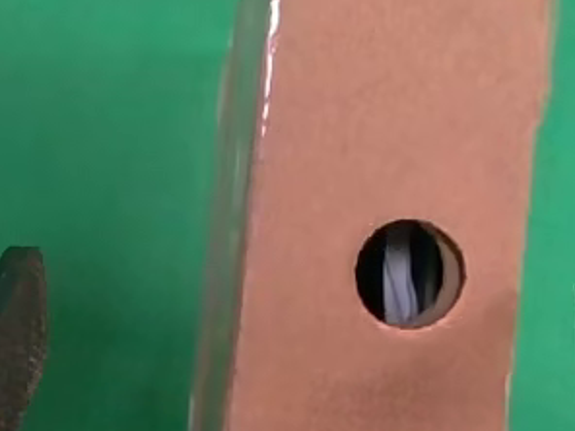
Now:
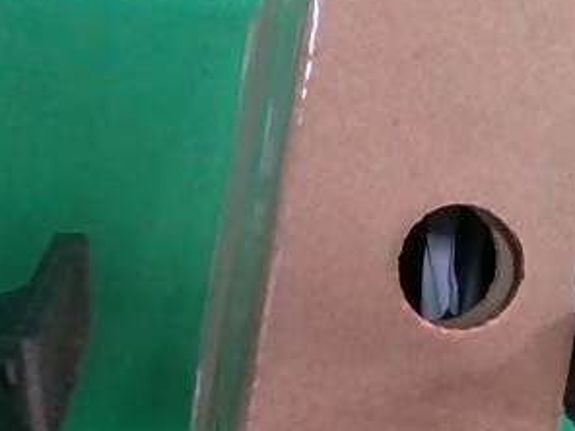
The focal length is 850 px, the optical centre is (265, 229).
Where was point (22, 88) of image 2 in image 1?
[11, 139]
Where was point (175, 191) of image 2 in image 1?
[162, 228]
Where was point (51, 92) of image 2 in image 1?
[39, 141]
